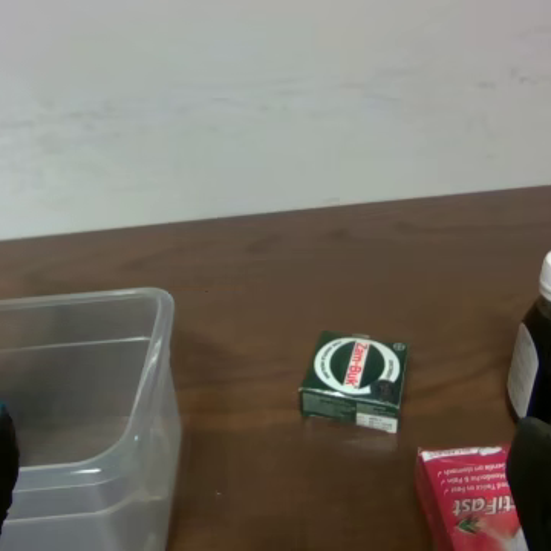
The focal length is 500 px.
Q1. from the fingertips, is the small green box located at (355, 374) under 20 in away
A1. yes

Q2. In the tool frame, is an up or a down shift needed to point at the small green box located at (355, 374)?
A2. down

